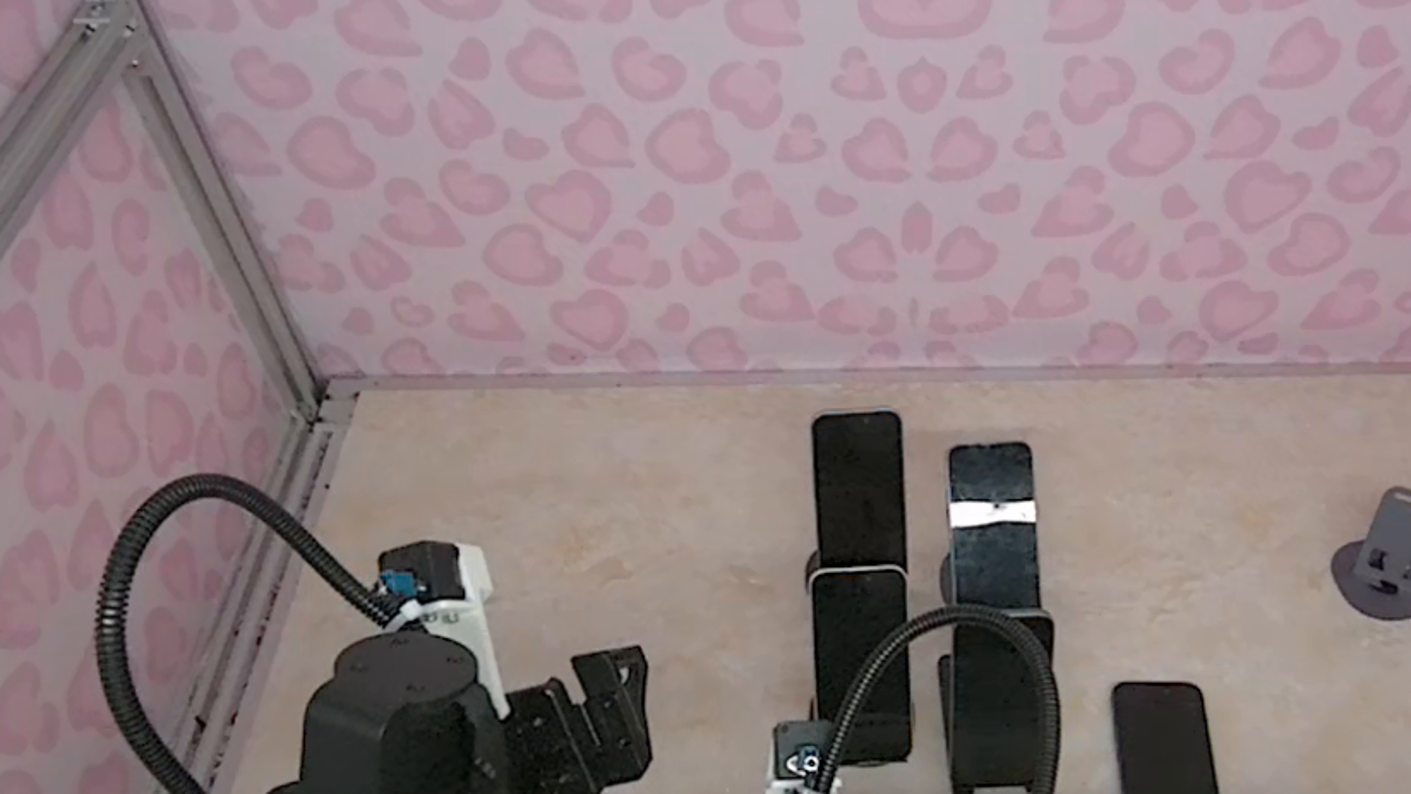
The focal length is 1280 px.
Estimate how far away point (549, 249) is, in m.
1.15
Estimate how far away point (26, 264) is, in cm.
87.3
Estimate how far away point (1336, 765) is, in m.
0.98
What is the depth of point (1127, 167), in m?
1.09
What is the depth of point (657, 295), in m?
1.19
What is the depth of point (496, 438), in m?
1.19
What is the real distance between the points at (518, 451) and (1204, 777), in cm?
66.8
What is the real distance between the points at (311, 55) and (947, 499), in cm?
60.4
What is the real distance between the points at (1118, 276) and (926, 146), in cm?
22.9
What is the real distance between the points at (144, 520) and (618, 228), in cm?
69.6
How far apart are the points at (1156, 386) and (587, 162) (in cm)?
56.7
